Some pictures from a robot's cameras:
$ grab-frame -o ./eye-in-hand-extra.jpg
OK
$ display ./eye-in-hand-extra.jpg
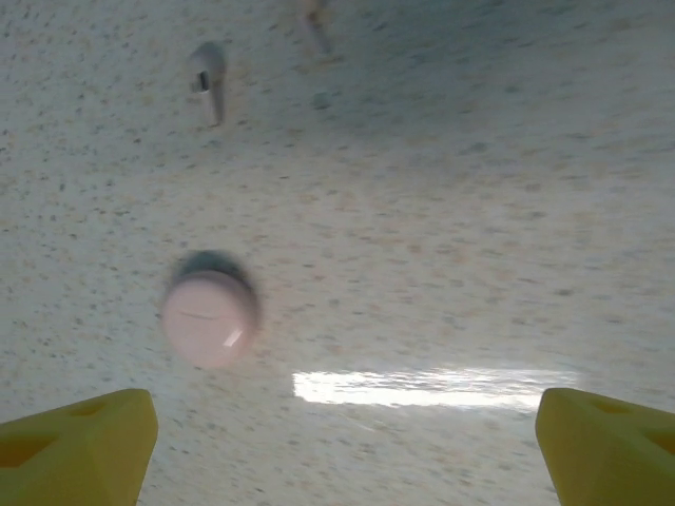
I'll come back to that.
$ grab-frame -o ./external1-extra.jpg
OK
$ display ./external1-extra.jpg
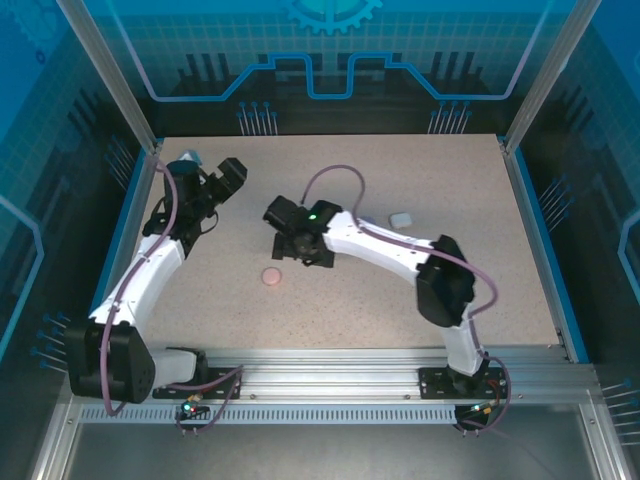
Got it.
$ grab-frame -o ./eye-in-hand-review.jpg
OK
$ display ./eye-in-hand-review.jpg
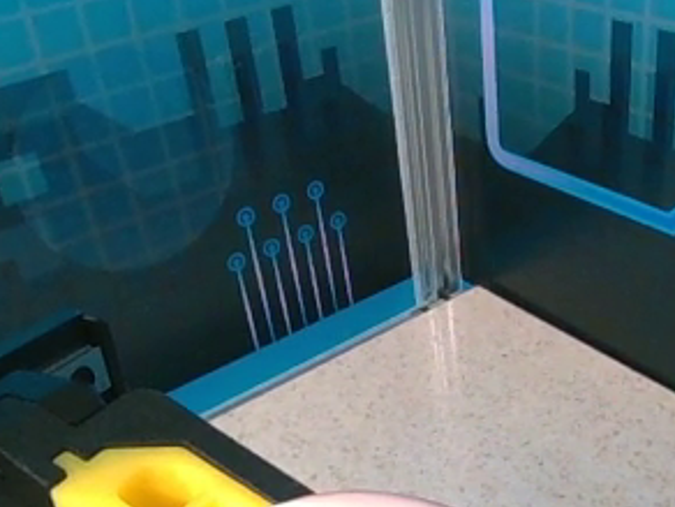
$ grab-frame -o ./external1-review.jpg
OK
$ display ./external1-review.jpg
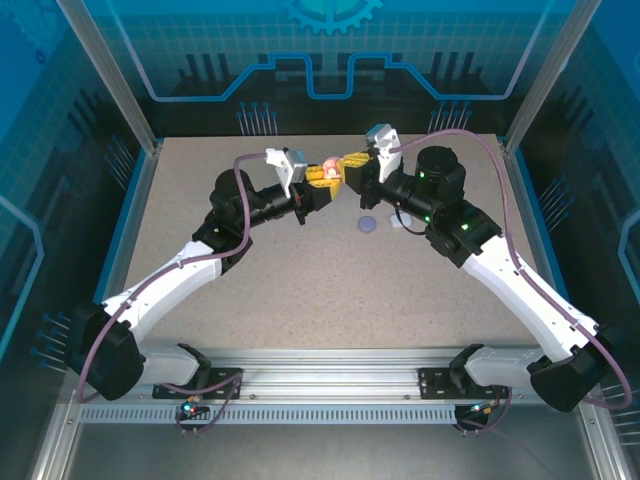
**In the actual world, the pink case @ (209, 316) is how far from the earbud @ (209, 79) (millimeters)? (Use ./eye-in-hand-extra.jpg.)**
109 millimetres

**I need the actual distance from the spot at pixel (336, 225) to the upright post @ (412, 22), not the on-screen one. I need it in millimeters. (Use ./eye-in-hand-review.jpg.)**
205 millimetres

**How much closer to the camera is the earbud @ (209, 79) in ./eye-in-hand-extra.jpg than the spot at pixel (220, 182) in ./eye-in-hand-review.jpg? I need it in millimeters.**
623 millimetres

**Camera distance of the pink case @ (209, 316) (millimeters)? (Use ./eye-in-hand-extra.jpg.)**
195 millimetres

